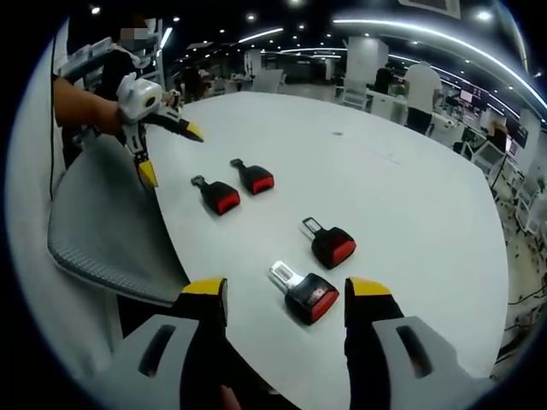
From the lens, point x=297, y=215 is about 32.6 centimeters away.
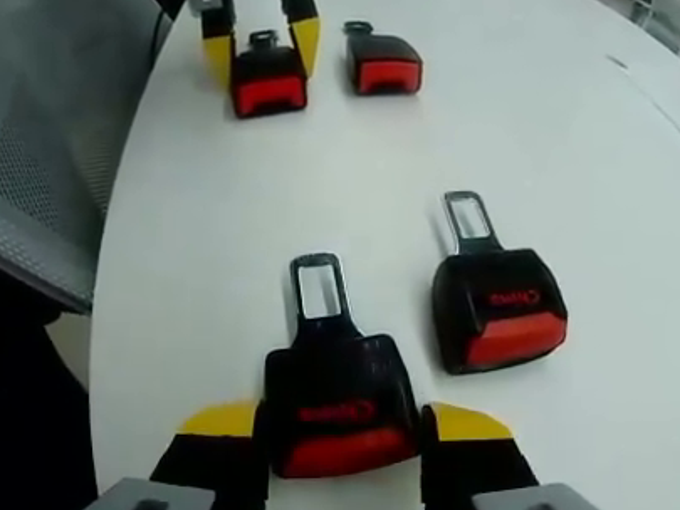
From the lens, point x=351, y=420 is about 10.7 centimeters away.
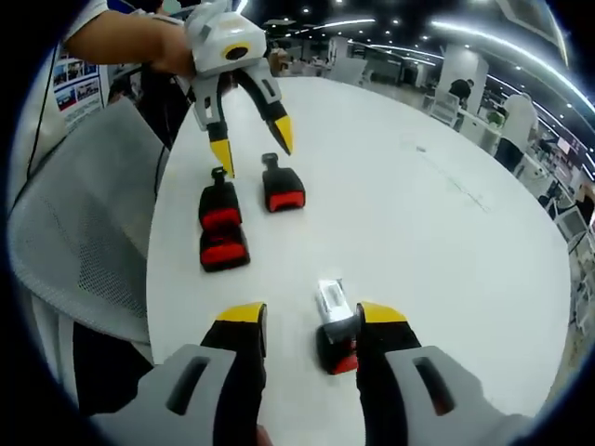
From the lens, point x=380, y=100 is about 77.6 centimeters away.
